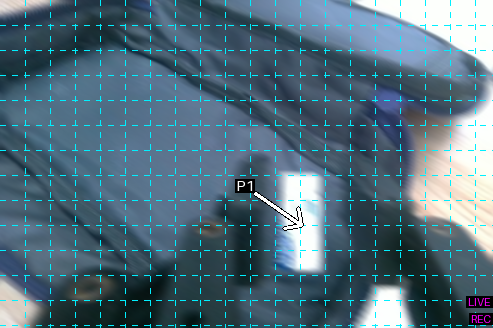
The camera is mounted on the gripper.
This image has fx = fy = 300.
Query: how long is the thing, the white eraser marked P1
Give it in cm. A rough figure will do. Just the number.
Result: 4
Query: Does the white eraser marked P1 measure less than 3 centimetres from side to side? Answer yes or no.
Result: yes
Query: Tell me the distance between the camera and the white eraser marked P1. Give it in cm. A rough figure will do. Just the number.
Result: 12
